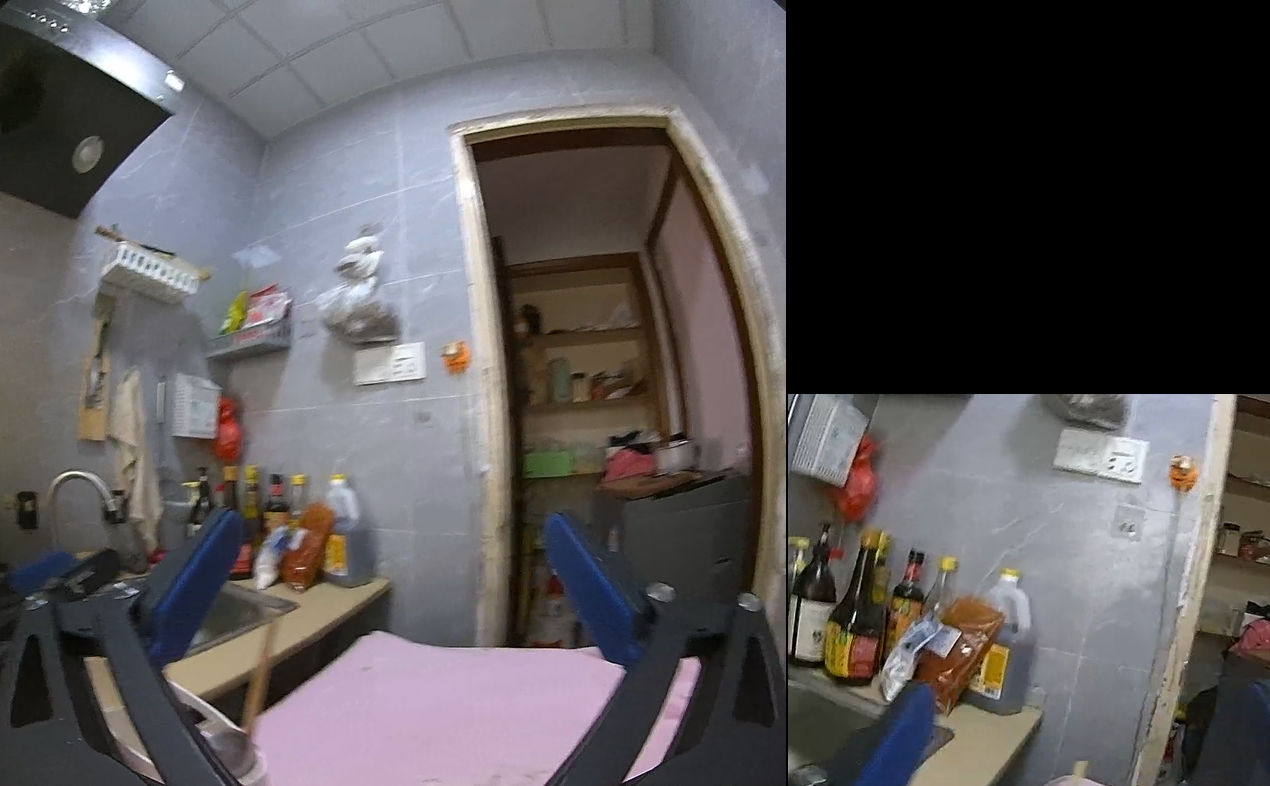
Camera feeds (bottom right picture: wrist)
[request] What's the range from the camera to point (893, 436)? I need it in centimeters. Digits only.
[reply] 90.8
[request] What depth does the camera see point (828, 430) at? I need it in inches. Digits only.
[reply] 27.8
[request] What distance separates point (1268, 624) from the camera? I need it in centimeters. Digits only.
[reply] 171.9
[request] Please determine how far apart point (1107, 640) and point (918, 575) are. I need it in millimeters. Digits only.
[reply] 388
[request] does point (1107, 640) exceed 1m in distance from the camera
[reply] No
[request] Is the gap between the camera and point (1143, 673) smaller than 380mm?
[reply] No
